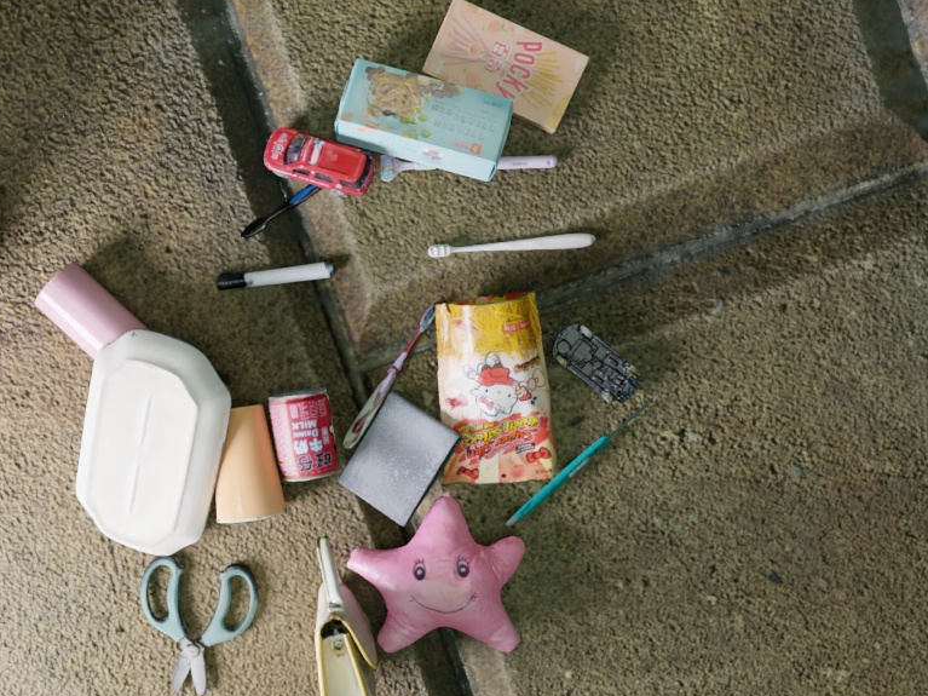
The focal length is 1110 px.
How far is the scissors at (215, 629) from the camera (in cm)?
127.0
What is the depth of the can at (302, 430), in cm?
121.3
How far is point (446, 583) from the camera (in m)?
1.184
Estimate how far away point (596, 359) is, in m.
1.190
